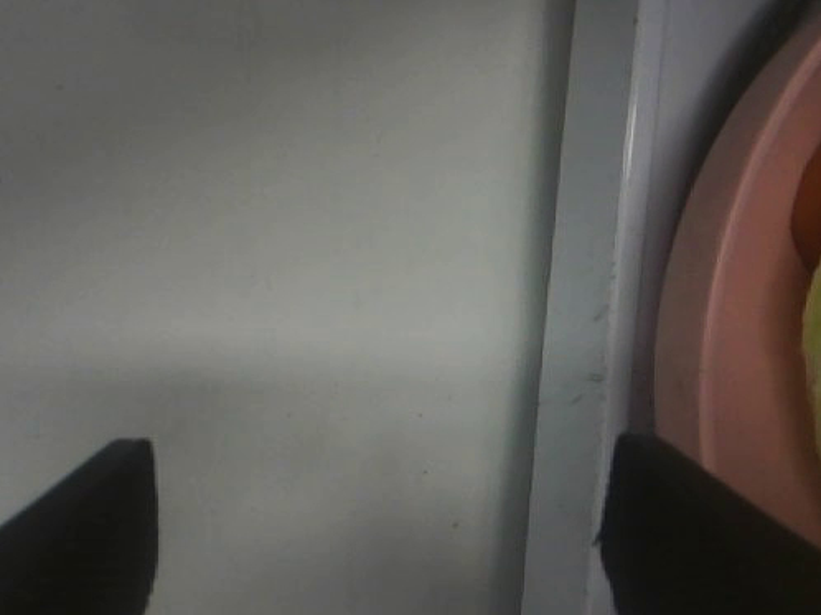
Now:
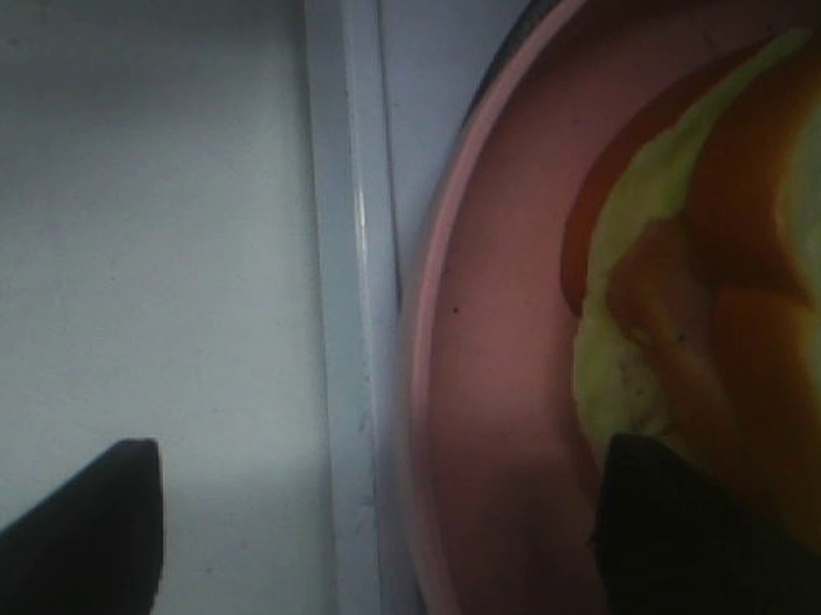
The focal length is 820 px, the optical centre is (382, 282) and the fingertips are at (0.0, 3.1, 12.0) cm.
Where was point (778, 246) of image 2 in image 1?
out of view
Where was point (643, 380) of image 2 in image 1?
out of view
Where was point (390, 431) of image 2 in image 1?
[625, 320]
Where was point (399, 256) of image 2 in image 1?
[653, 165]
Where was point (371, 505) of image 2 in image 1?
[598, 381]
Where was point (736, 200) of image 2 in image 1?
out of view
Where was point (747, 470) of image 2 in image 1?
out of view
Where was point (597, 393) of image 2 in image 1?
out of view
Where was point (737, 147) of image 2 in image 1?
out of view
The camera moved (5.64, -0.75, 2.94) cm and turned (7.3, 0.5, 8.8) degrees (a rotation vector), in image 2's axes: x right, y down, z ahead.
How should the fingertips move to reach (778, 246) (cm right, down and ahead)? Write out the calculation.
In image 1: out of view, so can't triangulate
Depth by eye: about 14.8 cm
Right of the camera = (x - centre x) * depth / focal length = (778 - 382) * 14.8 / 820 = 7.1 cm
Down from the camera = (y - centre y) * depth / focal length = (246 - 282) * 14.8 / 820 = -0.6 cm
From the fingertips = (right, down, depth) - fingertips = (7.1, -0.6, 14.8) - (0.0, 3.1, 12.0) = (7.1, -3.7, 2.8) cm
If I closed now, would that point be between the fingertips? no
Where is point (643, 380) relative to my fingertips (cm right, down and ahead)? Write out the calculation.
In image 1: out of view, so can't triangulate
Depth by eye: about 16.7 cm
Right of the camera = (x - centre x) * depth / focal length = (643 - 382) * 16.7 / 820 = 5.3 cm
Down from the camera = (y - centre y) * depth / focal length = (380 - 282) * 16.7 / 820 = 2.0 cm
From the fingertips = (right, down, depth) - fingertips = (5.3, 2.0, 16.7) - (0.0, 3.1, 12.0) = (5.3, -1.1, 4.7) cm
If I closed now, would that point be between the fingertips? no
